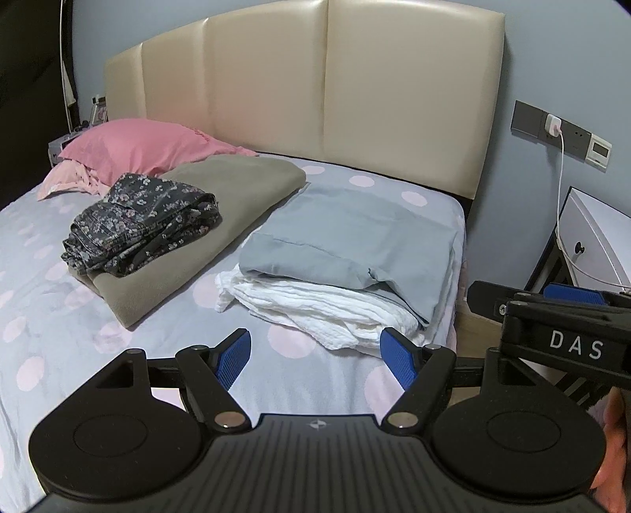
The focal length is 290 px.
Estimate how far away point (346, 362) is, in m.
0.352
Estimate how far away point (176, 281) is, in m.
0.394
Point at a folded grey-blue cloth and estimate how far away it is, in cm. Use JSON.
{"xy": [355, 240], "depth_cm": 41.2}
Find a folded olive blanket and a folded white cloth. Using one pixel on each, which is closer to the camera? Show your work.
Folded olive blanket: at (224, 208), depth ≈ 51.9 cm
Folded white cloth: at (315, 307), depth ≈ 33.8 cm
Compare the depths: 33.8 < 51.9
Answer: folded white cloth
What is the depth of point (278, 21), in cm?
66.9
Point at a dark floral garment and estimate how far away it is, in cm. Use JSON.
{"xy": [138, 225], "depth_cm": 38.7}
